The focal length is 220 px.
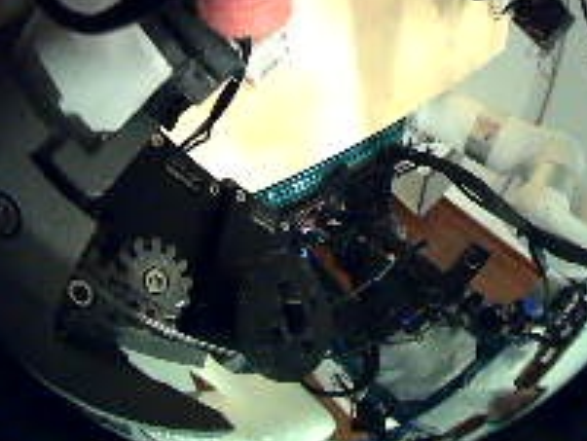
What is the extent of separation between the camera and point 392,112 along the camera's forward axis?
266 mm

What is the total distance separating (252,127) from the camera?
0.194 meters

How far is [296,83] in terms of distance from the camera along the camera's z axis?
17.3 centimetres

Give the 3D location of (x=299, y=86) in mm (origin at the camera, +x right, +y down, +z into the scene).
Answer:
(5, -118, 177)

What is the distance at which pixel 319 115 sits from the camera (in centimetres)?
21.5

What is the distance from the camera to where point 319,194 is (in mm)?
405

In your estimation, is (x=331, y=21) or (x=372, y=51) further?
(x=372, y=51)

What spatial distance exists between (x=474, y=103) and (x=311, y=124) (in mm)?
303

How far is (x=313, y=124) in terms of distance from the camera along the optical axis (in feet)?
0.726

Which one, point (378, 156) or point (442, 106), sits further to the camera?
point (378, 156)

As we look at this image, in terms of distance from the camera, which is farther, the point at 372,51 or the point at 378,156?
the point at 378,156

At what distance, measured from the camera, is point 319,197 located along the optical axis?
16.15 inches

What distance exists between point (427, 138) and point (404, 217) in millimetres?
1353

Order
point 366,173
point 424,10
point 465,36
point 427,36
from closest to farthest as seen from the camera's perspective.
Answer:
point 424,10, point 427,36, point 465,36, point 366,173

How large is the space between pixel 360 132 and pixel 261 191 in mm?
164

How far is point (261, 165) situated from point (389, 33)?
0.206 metres

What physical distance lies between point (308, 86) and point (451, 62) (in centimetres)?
28.3

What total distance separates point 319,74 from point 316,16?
5.8 centimetres

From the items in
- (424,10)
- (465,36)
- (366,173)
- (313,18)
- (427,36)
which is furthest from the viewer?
(366,173)

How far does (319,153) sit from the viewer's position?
26.0cm

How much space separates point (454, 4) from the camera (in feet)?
0.530

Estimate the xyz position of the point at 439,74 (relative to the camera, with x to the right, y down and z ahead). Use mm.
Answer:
(238, -194, 255)

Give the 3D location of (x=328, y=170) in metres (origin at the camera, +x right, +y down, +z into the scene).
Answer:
(0.058, -0.079, 0.371)
